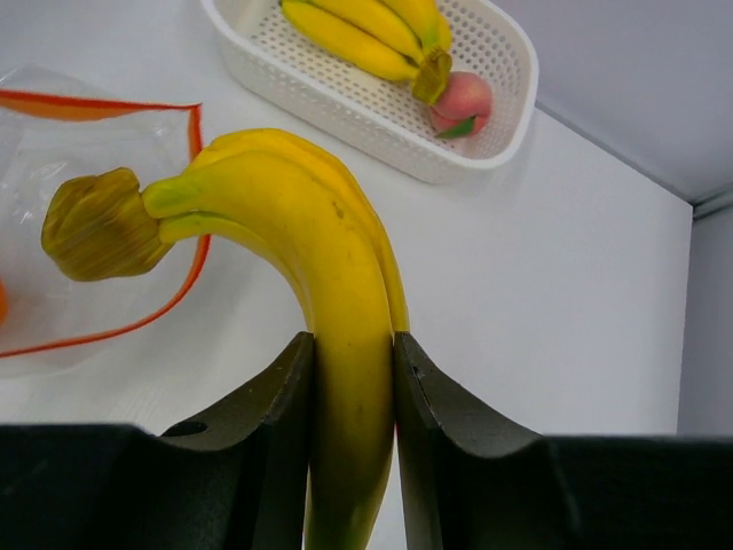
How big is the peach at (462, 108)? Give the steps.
Actual size ≈ 7.5 cm
Endpoints: (444, 138), (481, 78)
Apparent size = √((481 - 444)² + (138 - 78)²) = 70 px
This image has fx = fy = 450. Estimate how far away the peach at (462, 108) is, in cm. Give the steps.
Distance = focal length × actual size / apparent size = 450 × 7.5 / 70 = 48.2 cm
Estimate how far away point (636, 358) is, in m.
0.55
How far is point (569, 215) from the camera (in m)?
0.59
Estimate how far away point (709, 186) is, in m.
0.68
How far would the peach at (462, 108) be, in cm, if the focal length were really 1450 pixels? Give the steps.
Distance = focal length × actual size / apparent size = 1450 × 7.5 / 70 = 155.4 cm
